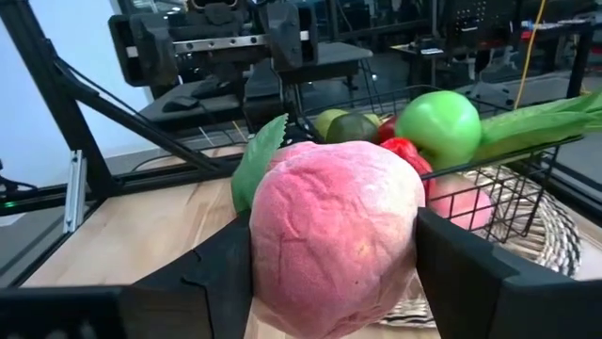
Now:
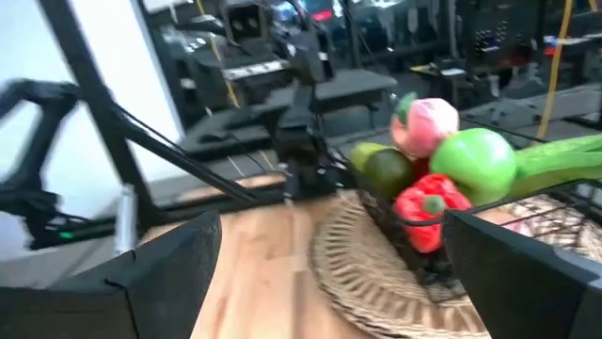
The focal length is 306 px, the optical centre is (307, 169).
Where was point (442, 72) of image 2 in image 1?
[421, 51]
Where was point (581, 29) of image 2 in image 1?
[556, 14]
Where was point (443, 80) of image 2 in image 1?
[422, 60]
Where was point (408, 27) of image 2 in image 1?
[392, 5]
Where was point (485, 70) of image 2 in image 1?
[464, 51]
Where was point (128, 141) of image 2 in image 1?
[78, 103]
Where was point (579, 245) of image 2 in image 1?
[537, 215]
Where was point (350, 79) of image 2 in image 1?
[327, 51]
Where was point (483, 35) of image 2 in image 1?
[463, 14]
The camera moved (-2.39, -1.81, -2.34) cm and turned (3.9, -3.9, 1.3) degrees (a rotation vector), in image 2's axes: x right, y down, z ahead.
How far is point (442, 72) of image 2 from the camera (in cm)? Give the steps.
In image 1: (421, 51)
Lens distortion: small
Without the rotation = (421, 51) rotated by (-3.9, 3.9, -1.3) degrees = (440, 69)
Shift in y = 69 - 72 = -3 px, too small to triangulate
Depth ≈ 219.0 cm
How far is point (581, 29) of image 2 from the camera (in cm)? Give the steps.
In image 1: (556, 14)
Lens distortion: small
Without the rotation = (556, 14) rotated by (-3.9, 3.9, -1.3) degrees = (580, 25)
Shift in y = 25 - 29 = -4 px, too small to triangulate
Depth ≈ 202.4 cm
